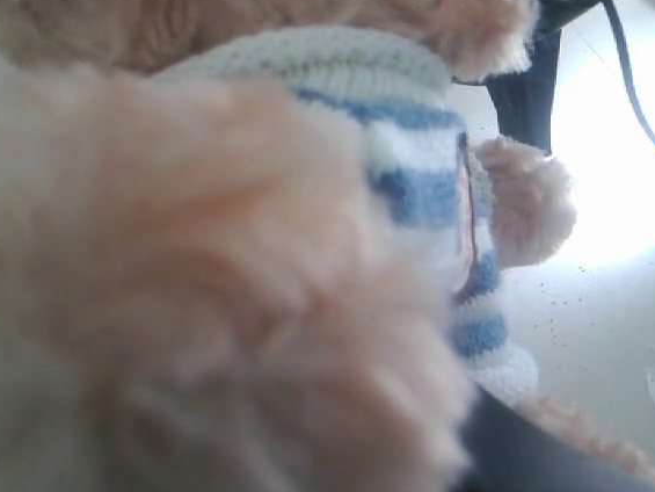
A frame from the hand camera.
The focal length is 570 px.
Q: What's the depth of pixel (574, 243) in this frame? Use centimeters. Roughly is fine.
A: Pixel (574, 243) lies at roughly 49 centimeters from the camera.
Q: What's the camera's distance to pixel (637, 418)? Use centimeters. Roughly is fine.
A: The z-distance from the camera to pixel (637, 418) is 41 centimeters.
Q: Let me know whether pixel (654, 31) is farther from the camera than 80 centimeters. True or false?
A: True.
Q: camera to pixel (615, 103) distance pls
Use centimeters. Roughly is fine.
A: Pixel (615, 103) lies at roughly 72 centimeters from the camera.
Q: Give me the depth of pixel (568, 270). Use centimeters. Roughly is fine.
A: In this image, the depth of pixel (568, 270) is roughly 46 centimeters.
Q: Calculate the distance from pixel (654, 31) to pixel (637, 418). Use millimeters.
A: The segment joining pixel (654, 31) and pixel (637, 418) has a length of 859 millimeters.
